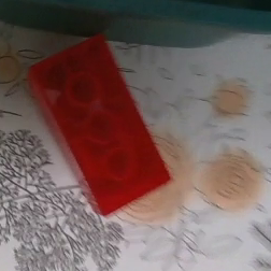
At what distance from the camera does the red brick at pixel <98, 123> appear (cm)? Reply in plain English.
That's 16.2 centimetres.
What's your best estimate of how long the red brick at pixel <98, 123> is (cm)? Reply in plain English.
Approximately 6.3 centimetres.
Do you know how wide the red brick at pixel <98, 123> is (cm)? Reply in plain English.
Best guess: 3.3 centimetres.
